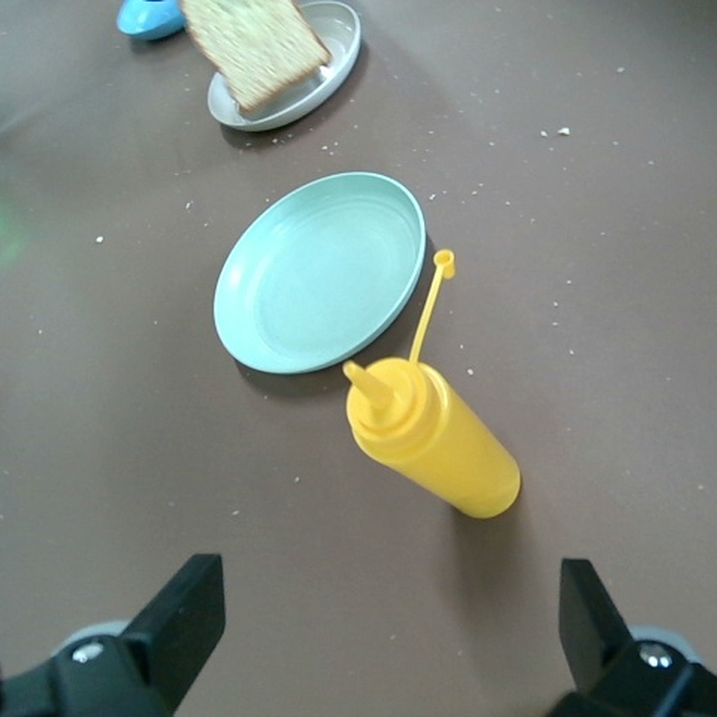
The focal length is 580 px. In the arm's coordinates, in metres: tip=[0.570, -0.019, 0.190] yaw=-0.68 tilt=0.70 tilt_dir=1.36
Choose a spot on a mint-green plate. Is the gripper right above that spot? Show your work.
Mint-green plate: at (323, 269)
Going straight down, the gripper lands at: (536, 618)
Error right in the image: about -0.161 m
Error up in the image: about 0.283 m
Image right, in the arm's axes = (cos(yaw), sin(yaw)) = (cos(-0.68), sin(-0.68)) = (0.778, -0.629)
Image up, in the arm's axes = (-sin(yaw), cos(yaw)) = (0.629, 0.778)
Move = error right * image right + error up * image up = -0.161 * (0.778, -0.629) + 0.283 * (0.629, 0.778) = (0.053, 0.321) m
Goal = tip + move = (0.570, -0.019) + (0.053, 0.321) = (0.623, 0.302) m
Distance to move = sqrt(0.053^2 + 0.321^2) = 0.325 m
Lined up (within 0.02 m)? 0.325 >= 0.02, so no
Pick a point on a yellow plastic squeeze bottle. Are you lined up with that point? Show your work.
Yellow plastic squeeze bottle: at (410, 421)
Going straight down, the gripper lands at: (536, 618)
Error right in the image: about -0.015 m
Error up in the image: about 0.063 m
Image right, in the arm's axes = (cos(yaw), sin(yaw)) = (cos(-0.68), sin(-0.68)) = (0.778, -0.629)
Image up, in the arm's axes = (-sin(yaw), cos(yaw)) = (0.629, 0.778)
Move = error right * image right + error up * image up = -0.015 * (0.778, -0.629) + 0.063 * (0.629, 0.778) = (0.028, 0.058) m
Goal = tip + move = (0.570, -0.019) + (0.028, 0.058) = (0.598, 0.039) m
Distance to move = sqrt(0.028^2 + 0.058^2) = 0.064 m
Lined up (within 0.02 m)? 0.064 >= 0.02, so no
